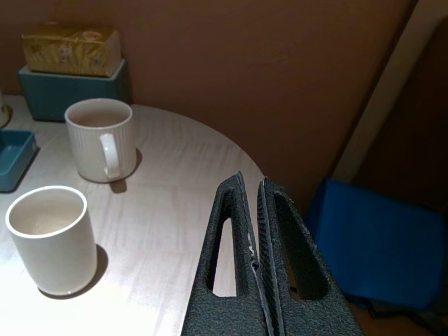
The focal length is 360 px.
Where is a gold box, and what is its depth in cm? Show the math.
Location: (66, 49)
Endpoints: (69, 73), (73, 24)
Apparent span = √((73 − 69)² + (73 − 24)²) = 49 px
Physical span ≈ 8.6 cm
Depth = focal length × physical span ÷ apparent span = 360 × 8.6 ÷ 49 = 63.2 cm
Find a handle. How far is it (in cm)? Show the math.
Location: (113, 171)
Endpoints: (107, 133), (113, 177)
Apparent span = √((113 − 107)² + (177 − 133)²) = 44 px
Physical span ≈ 6.2 cm
Depth = focal length × physical span ÷ apparent span = 360 × 6.2 ÷ 44 = 50.7 cm
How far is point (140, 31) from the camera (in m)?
0.68
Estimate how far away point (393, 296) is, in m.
0.74
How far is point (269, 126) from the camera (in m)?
0.82
